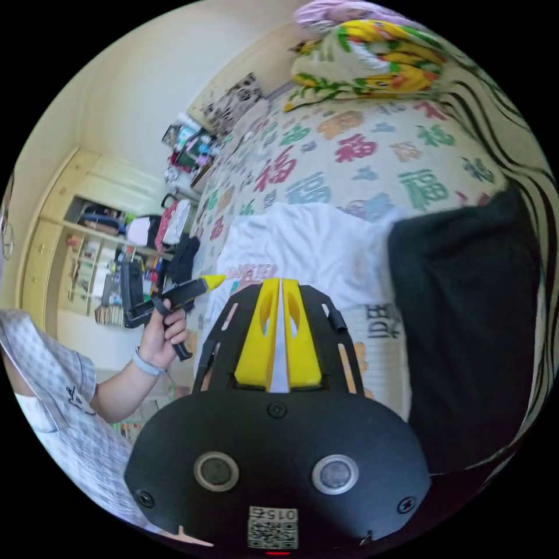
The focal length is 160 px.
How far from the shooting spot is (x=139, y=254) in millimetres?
2080

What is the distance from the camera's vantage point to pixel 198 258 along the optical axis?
878 millimetres

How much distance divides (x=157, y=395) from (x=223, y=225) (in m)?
2.851

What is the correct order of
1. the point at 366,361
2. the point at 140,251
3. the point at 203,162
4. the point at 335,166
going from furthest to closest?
the point at 140,251
the point at 203,162
the point at 335,166
the point at 366,361

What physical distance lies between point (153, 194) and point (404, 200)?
131.60 inches

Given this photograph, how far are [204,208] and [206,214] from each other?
0.458ft

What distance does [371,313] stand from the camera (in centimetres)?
26.5

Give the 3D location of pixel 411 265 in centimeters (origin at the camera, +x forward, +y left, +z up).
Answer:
(17.0, -17.2, 2.2)

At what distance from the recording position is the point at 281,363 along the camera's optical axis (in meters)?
0.361

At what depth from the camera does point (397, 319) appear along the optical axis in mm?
233

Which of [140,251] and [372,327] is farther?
[140,251]

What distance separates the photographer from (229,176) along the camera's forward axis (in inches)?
36.97

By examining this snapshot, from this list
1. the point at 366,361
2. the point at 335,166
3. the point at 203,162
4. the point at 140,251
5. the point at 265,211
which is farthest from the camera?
the point at 140,251

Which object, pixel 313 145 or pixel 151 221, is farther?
pixel 151 221

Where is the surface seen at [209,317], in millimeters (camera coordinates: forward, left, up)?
(638, 284, -143)

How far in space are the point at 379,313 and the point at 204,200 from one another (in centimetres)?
142.6

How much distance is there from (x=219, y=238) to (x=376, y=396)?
2.658 ft

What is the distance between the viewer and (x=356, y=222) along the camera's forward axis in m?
0.316

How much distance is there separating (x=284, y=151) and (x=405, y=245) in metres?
0.658

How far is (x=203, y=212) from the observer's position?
1076mm

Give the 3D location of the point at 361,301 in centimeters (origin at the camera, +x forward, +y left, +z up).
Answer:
(28.1, -15.4, -3.6)

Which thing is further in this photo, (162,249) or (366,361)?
(162,249)

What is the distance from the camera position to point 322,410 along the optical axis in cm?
4.3
